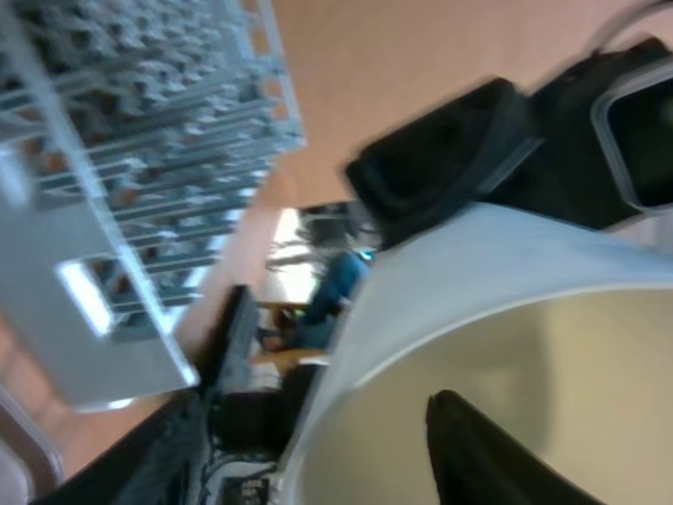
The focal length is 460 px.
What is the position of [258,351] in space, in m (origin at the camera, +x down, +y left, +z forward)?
(0.135, 0.106, 0.617)

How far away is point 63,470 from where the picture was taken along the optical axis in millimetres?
303

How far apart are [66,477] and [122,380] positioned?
8.1cm

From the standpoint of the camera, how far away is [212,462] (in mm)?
453

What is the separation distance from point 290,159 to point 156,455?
876 millimetres

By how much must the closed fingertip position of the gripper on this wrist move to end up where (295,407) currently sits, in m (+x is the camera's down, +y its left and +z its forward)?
(0.110, 0.033, 0.325)

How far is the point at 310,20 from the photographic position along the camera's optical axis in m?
0.756

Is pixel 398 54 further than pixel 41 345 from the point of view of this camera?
Yes

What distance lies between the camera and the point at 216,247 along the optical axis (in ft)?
1.297

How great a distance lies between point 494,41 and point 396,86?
0.170 meters

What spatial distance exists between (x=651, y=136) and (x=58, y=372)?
0.348 meters

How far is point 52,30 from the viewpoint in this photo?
1.097 ft

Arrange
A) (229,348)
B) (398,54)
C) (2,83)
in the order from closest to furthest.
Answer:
(2,83), (229,348), (398,54)

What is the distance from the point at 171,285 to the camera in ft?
1.146

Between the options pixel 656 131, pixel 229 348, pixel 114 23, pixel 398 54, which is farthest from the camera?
pixel 398 54

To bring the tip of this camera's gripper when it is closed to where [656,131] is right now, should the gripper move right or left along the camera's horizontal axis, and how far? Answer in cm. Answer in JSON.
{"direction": "right", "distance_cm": 11.0}

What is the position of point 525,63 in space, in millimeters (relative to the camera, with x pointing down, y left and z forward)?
(-314, -313, 772)

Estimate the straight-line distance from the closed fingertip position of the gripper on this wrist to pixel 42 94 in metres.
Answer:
0.201

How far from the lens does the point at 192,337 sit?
1.625 ft

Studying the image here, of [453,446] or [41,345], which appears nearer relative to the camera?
[453,446]

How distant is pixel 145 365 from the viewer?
0.291 meters

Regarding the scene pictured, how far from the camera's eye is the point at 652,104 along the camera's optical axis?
150 mm

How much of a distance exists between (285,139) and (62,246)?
1.421ft

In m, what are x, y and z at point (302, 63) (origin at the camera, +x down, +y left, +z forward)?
(-0.330, 0.061, 0.794)

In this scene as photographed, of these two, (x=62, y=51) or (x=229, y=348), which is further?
(x=229, y=348)

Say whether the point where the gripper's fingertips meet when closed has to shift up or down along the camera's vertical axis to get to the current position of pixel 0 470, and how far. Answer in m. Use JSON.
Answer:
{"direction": "down", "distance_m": 0.096}

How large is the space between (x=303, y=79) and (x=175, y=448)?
81.0 cm
